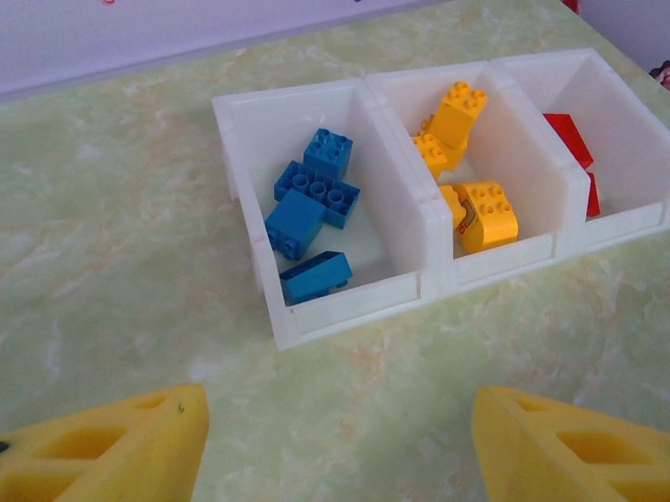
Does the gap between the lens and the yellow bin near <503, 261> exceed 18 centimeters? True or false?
True.
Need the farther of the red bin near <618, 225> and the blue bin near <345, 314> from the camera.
The red bin.
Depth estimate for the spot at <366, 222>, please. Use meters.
0.352 meters.
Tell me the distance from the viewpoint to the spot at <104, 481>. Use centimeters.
5.5 centimeters.
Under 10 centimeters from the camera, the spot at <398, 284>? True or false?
False.
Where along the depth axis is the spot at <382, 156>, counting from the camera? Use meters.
0.302 meters.
